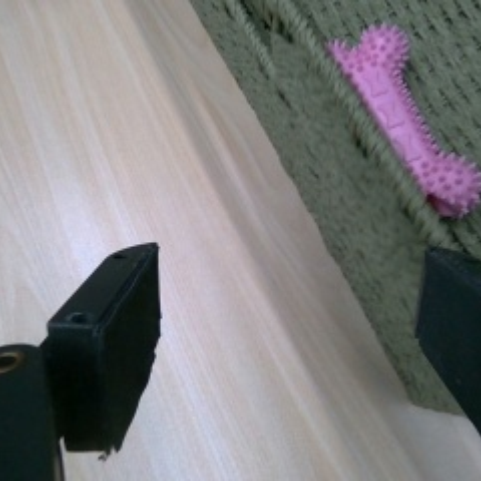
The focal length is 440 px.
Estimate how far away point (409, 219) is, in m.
0.124
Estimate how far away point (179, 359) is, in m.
0.235
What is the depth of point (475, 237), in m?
0.229
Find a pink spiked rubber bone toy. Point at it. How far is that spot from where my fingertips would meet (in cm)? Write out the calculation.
Where the fingertips would meet: at (280, 265), depth ~ 11.2 cm
Pink spiked rubber bone toy: at (451, 179), depth ~ 20.8 cm
Forward = object depth - fingertip depth = 20.8 - 11.2 = 9.6 cm
Right of the fingertips ~ 9.0 cm
Down from the fingertips ~ -3.6 cm
Straight-line distance = sqrt(forward**2 + right**2 + down**2) = sqrt(9.6**2 + 9.0**2 + (-3.6)**2) = 13.6 cm
